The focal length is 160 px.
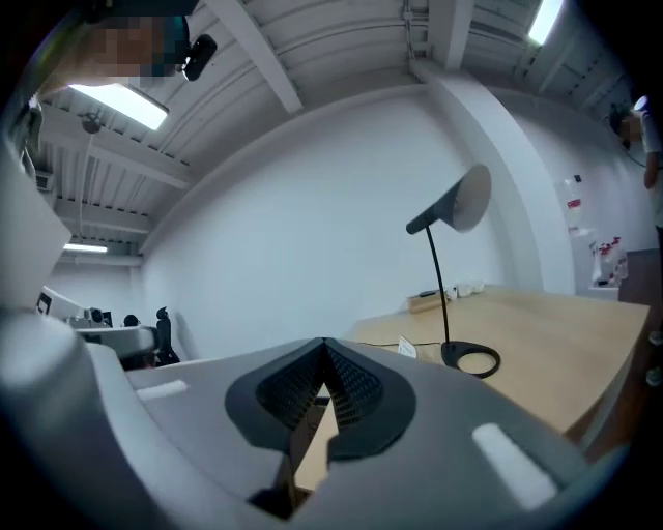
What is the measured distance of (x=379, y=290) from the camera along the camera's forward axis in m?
1.043

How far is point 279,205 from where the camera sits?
4.156 feet

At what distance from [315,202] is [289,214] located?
0.238 meters

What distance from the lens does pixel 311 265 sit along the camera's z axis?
46.42 inches

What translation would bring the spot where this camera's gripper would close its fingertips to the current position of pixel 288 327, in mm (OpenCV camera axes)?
(-312, 484, 1116)

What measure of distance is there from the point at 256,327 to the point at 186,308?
126.9 cm

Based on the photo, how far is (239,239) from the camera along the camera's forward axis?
4.516 ft

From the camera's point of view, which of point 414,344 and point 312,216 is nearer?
point 414,344

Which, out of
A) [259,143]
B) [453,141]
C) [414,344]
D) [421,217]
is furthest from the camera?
[259,143]

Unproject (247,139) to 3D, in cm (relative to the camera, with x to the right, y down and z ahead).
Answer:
(-82.7, -128.5, 126.5)

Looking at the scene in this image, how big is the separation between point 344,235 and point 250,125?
160.7 cm

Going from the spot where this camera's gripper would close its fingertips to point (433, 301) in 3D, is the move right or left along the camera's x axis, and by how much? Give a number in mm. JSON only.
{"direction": "right", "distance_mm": 664}

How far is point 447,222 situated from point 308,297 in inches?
40.68

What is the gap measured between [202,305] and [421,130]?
2832 millimetres

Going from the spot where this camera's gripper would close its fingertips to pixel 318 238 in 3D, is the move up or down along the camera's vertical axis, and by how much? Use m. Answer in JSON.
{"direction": "up", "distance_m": 0.238}

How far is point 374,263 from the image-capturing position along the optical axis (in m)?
1.057

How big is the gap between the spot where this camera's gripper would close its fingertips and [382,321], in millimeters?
939

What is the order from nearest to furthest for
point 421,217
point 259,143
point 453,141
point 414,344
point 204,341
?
point 421,217
point 414,344
point 453,141
point 259,143
point 204,341

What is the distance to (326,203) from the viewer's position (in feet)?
3.792

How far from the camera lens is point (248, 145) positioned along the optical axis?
1.259 m

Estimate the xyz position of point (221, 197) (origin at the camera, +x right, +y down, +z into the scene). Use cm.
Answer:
(-117.8, -73.4, 147.4)

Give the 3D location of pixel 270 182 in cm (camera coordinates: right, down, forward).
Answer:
(-51.3, -73.6, 129.6)

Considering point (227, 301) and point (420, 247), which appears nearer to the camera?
point (420, 247)

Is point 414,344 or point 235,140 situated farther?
point 235,140

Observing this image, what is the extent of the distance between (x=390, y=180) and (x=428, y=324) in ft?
3.237

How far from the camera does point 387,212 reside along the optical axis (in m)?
1.037

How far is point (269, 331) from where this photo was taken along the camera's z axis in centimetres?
127.1
